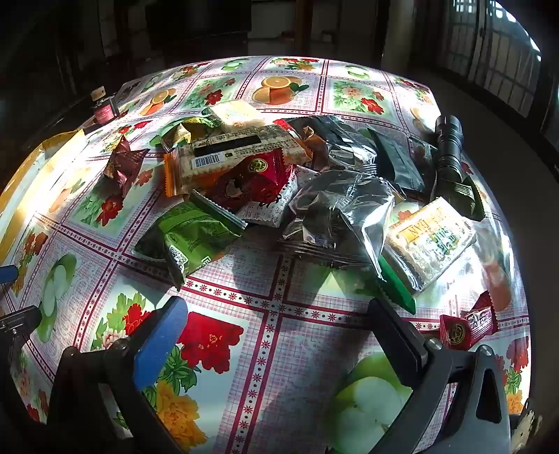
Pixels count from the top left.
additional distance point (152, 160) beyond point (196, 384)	4.3 in.
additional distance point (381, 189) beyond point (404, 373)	2.3 in.
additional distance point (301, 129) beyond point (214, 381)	4.3 in.
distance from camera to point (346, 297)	4.6 in.
